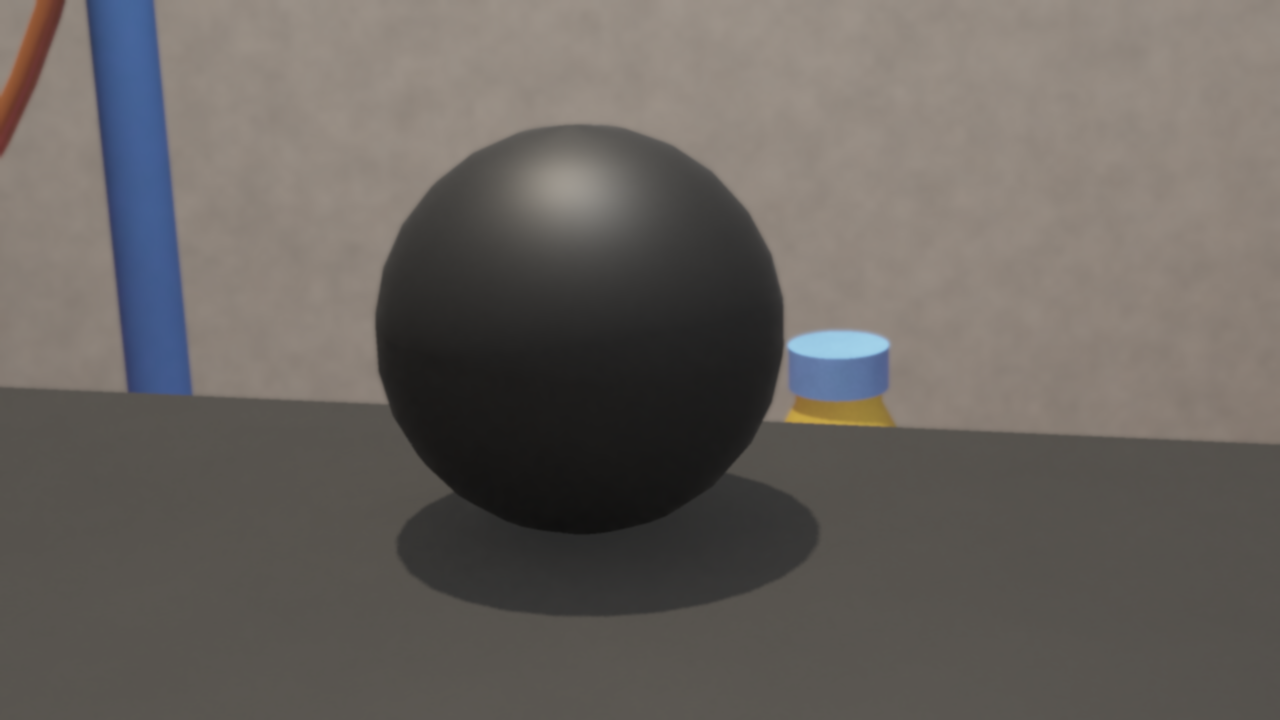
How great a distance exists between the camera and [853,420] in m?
0.610

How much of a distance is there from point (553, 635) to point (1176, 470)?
0.406 feet

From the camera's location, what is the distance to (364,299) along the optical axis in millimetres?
3167

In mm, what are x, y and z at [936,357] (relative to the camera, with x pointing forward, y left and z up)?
(3158, -453, 4)

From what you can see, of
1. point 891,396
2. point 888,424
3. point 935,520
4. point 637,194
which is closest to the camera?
point 637,194

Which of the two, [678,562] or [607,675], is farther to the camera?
[678,562]

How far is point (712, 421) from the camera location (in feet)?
1.037

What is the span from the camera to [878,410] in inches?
24.21

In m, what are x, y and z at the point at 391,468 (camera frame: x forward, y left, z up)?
(0.377, 0.045, -0.020)

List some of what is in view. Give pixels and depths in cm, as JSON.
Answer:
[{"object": "ball", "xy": [579, 328], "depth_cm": 30.5}]

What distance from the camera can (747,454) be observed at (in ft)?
1.239

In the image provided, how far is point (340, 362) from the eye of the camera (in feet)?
10.488

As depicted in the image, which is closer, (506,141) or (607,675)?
(607,675)

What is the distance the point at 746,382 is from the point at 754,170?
9.149 feet

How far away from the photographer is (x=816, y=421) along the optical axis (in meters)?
0.611

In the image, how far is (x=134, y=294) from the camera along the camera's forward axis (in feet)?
2.084

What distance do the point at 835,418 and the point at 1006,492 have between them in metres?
0.256

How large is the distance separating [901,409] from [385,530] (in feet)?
9.423
